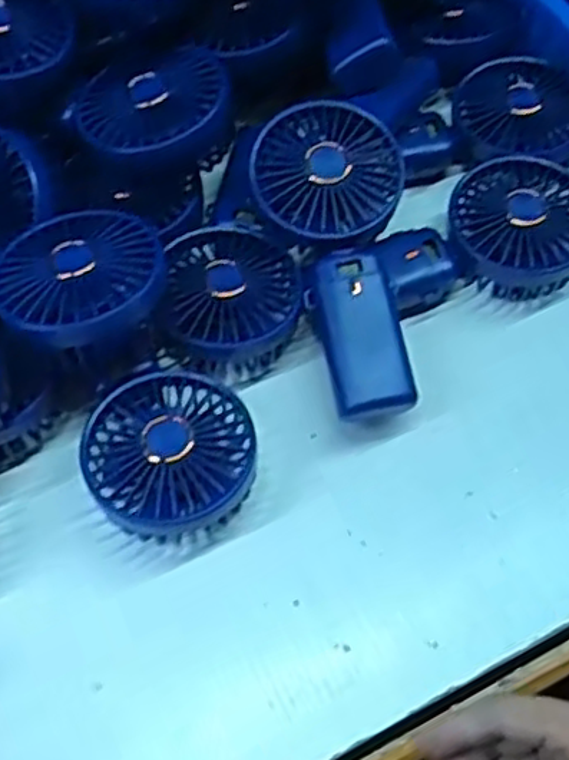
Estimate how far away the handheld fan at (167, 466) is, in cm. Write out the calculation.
Edges: (78, 452), (258, 452)
Physical span ~ 9.2 cm
Span in the image = 258 - 78 = 180 px
Focal length ~ 880 px
Distance = focal length * physical span / span in the image = 880 * 9.2 / 180 = 45.0 cm
